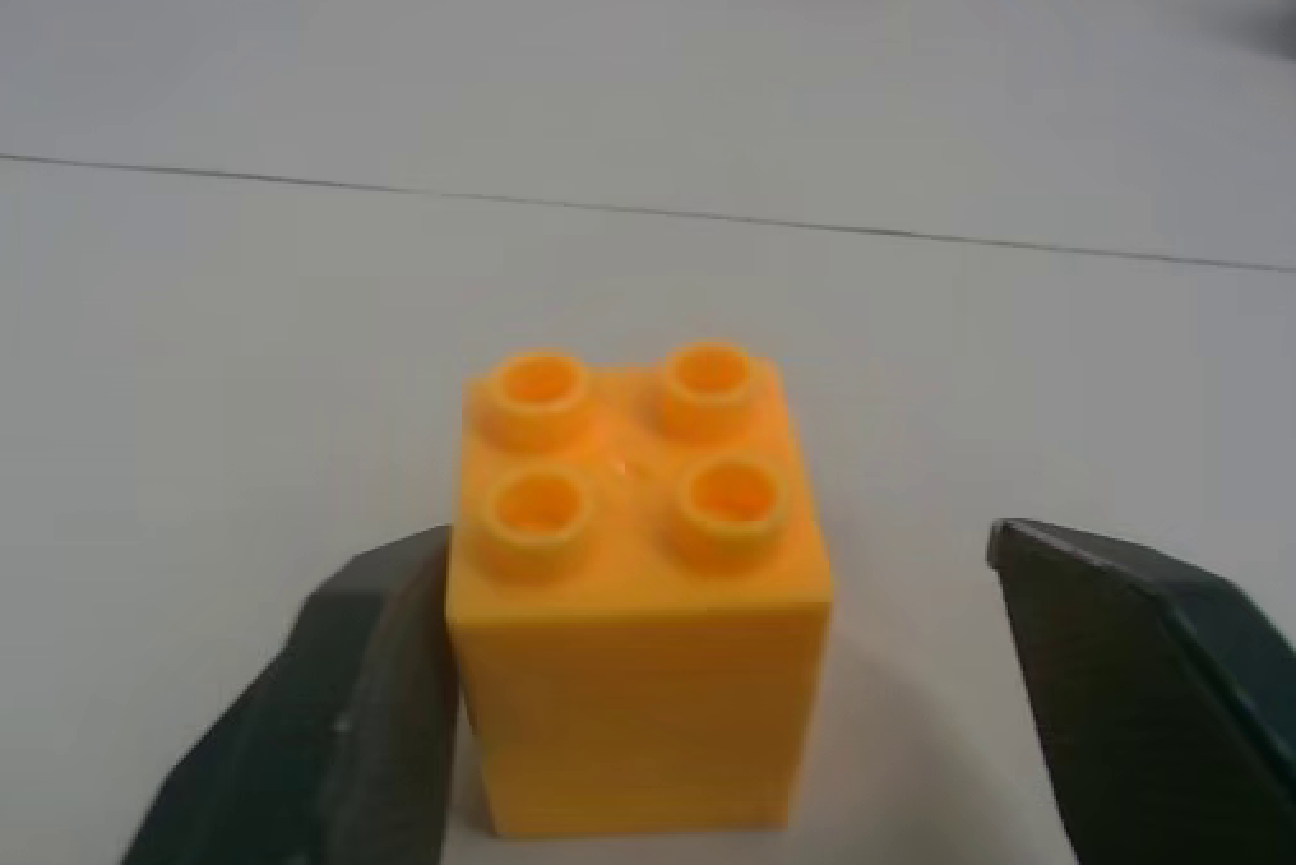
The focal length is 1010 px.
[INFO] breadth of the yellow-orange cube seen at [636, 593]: 3.1 centimeters
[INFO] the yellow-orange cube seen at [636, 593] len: 4.8 centimeters
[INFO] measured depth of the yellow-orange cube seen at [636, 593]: 8.1 centimeters
